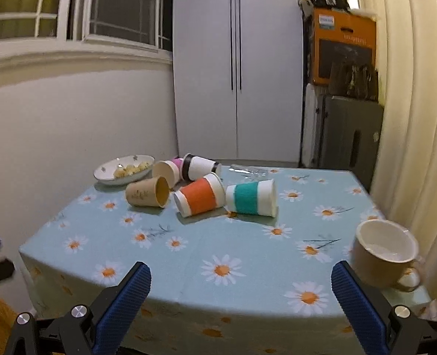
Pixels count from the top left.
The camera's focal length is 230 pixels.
Let me check the distance from the daisy tablecloth at (242, 253) to point (324, 348). I need it in centimetres. A rough figure will do. Tell me briefly.
=> Straight line: 21 centimeters.
So is the daisy tablecloth at (242, 253) further from the camera than 76 centimeters, would you say? Return a boolean.
=> false
Compare the depth of point (202, 237) and the white wardrobe at (239, 67); which is closer to the camera? Answer in a sentence.
=> Point (202, 237) is closest.
Tell me the distance from the viewpoint to point (319, 107). I need it in centimetres. A rough figure will do. Answer in a sentence.
=> It's about 132 centimeters away.
Tell me the distance from the camera to point (253, 79). I need it in centimetres. A rough figure will do. Tell me briefly.
=> Somewhere near 162 centimeters.
What's the depth of point (352, 121) in this frame? I need it in centimetres. A rough figure will do. Answer in a sentence.
=> It's about 110 centimeters away.
checking depth order, point (324, 348) or point (199, 73) nearer the camera? Answer in a sentence.
=> Point (324, 348) is closer to the camera.
